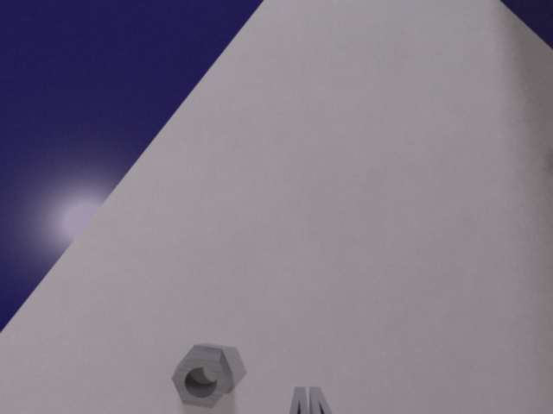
**Question:** Find out if the nut at 198,389 is farther than 24 inches from the camera
(yes/no)
**Answer:** No

**Question:** Give me the range from the camera to pixel 238,194.
**Answer:** 13.5 inches

**Question:** Tell me the distance from the camera to pixel 399,376.
**Answer:** 14.4 inches

**Question:** Distance of the nut at 198,389 relative to pixel 238,217?
**Answer:** 5.4 inches

**Question:** depth of pixel 318,379
**Answer:** 14.4 inches

